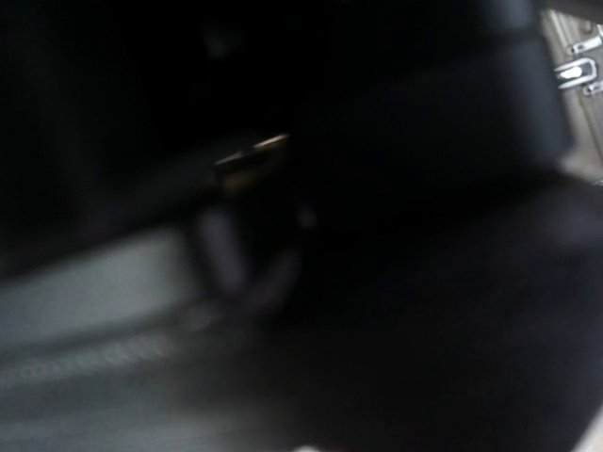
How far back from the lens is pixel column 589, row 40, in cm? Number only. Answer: 14.7
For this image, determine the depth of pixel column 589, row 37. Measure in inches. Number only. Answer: 5.8
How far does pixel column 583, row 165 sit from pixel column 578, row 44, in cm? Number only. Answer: 4.8
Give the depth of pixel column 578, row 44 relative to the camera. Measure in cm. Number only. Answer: 15.1
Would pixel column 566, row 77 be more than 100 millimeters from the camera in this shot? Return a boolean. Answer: true
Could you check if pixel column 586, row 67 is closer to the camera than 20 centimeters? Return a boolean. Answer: true
